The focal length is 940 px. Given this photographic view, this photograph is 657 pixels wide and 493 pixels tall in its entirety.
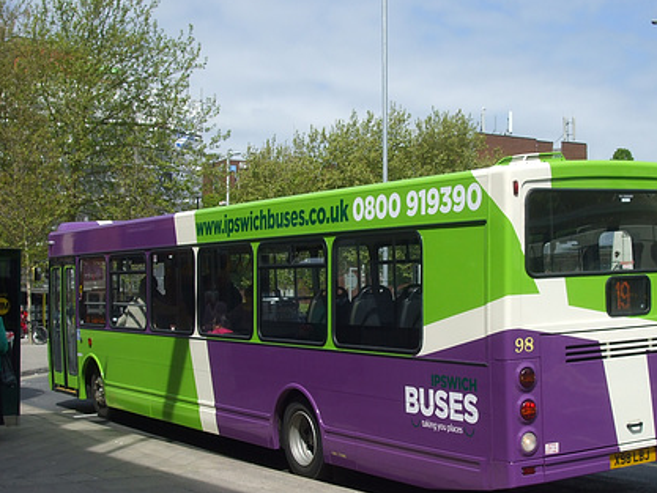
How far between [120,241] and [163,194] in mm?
19241

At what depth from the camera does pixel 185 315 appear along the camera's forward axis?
475 inches

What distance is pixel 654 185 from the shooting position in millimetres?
8011

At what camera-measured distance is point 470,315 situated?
7.39 metres

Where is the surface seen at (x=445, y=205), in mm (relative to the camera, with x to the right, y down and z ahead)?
(959, -336, 7697)

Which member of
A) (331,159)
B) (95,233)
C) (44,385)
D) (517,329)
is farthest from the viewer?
(331,159)

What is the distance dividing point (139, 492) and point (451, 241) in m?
3.73

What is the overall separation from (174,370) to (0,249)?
335 centimetres

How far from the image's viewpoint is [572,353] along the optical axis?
24.2 feet

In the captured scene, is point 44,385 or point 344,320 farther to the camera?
point 44,385

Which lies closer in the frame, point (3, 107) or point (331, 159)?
point (3, 107)

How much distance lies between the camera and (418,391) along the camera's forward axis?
7955 millimetres

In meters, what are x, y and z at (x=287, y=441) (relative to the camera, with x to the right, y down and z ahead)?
(-0.44, 2.08, 9.96)

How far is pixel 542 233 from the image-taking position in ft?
24.1

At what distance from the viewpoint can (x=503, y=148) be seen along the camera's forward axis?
260ft

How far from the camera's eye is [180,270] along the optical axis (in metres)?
12.2

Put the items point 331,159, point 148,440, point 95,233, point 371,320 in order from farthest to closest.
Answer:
1. point 331,159
2. point 95,233
3. point 148,440
4. point 371,320

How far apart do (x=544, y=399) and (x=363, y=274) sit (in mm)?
2289

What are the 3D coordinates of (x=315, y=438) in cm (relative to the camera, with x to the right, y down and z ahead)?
(-13, 195, 948)

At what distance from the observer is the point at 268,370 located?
403 inches

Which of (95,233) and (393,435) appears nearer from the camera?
(393,435)

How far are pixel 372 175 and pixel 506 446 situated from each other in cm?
3517

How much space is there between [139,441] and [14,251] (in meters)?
3.53
